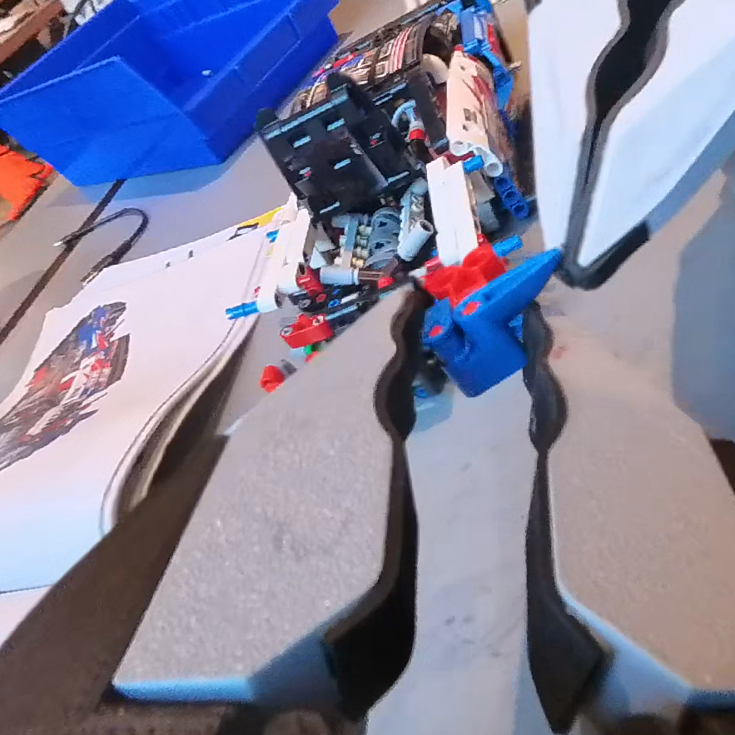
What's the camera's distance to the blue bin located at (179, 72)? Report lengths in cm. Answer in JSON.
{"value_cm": 82.2}
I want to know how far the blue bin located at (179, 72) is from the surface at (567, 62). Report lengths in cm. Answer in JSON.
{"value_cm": 78.6}
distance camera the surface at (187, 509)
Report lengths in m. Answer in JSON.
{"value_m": 0.087}
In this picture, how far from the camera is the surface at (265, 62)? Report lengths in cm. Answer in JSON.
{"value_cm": 57.1}
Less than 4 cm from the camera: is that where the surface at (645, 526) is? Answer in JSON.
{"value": false}
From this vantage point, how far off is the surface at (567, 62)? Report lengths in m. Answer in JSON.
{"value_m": 0.129}
